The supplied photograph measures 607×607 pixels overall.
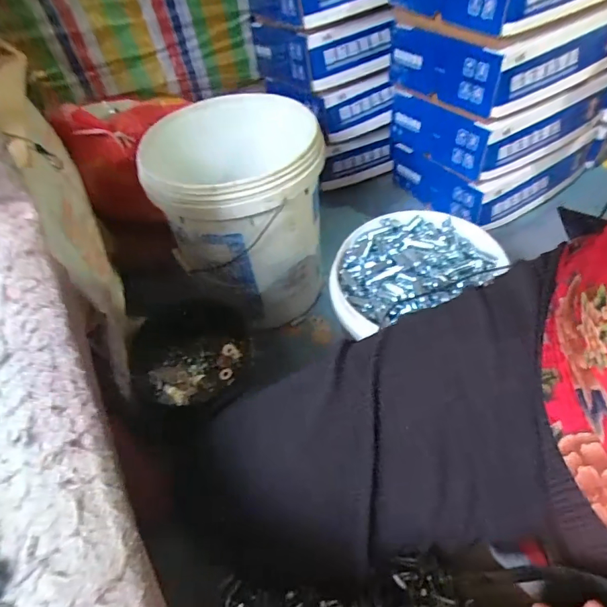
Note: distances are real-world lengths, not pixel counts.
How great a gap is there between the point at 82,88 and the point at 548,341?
120.3 centimetres

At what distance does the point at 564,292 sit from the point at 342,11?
0.837 meters

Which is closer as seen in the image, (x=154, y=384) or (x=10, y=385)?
(x=10, y=385)

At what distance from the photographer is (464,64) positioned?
32.06 inches

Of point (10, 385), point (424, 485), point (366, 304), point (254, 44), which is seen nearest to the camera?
point (10, 385)

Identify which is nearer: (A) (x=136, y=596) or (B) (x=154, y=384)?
(A) (x=136, y=596)

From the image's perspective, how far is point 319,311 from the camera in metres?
0.942

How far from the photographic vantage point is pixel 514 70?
2.491ft

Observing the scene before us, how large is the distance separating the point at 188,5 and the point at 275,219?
758 millimetres

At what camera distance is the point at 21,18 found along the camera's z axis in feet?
2.996

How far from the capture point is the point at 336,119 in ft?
3.466

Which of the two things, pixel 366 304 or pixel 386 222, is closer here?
pixel 366 304

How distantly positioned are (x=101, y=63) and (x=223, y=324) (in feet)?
2.469

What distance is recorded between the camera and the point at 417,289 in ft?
2.061

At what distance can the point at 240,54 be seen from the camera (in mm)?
1183

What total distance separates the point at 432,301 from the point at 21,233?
491 millimetres

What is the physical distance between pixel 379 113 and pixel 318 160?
1.651 feet

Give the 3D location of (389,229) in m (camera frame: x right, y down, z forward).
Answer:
(0.143, -0.124, 0.718)

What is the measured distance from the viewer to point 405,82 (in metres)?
0.967

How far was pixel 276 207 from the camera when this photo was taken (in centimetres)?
67.4

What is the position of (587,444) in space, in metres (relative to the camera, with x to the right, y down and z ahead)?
(0.173, 0.086, 0.263)

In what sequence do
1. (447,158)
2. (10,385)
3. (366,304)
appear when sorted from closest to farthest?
(10,385)
(366,304)
(447,158)

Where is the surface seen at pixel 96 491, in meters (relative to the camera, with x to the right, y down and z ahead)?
(-0.109, 0.098, 0.226)
